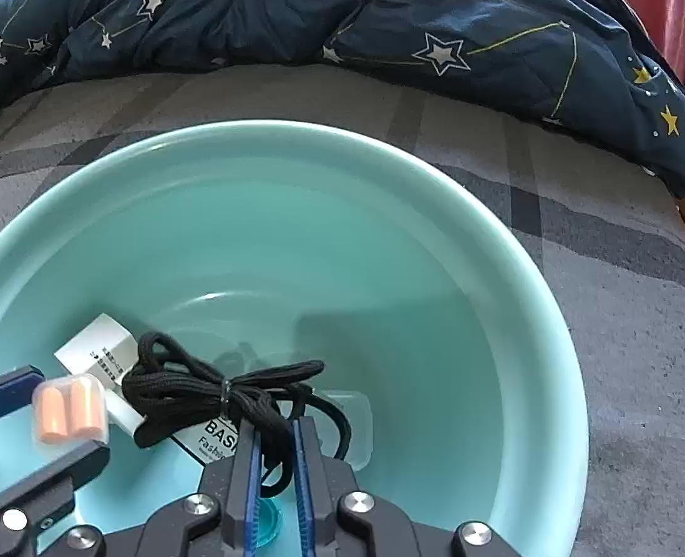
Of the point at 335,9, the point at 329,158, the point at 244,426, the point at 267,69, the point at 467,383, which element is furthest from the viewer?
the point at 267,69

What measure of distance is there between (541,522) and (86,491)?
208 mm

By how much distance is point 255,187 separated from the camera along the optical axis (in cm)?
18.9

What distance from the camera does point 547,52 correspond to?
290mm

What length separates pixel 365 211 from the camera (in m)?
0.17

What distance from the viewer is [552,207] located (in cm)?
28.9

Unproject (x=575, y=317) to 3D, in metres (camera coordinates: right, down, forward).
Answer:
(0.160, 0.020, 0.225)

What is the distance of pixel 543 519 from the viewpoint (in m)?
0.08

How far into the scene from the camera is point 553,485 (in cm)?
8.6

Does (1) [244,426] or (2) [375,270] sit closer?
(1) [244,426]

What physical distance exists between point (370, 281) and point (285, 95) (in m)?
0.28

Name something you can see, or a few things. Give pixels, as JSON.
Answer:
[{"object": "bundled black braided cord", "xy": [218, 389]}]

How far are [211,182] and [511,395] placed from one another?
168 mm

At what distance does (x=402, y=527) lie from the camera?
0.222 feet

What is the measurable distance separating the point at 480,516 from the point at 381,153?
0.15m

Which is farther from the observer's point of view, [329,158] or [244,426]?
[329,158]

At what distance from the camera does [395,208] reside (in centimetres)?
16.6

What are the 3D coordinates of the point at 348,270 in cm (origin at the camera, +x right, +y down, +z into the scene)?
(0.3, -0.4, 19.2)
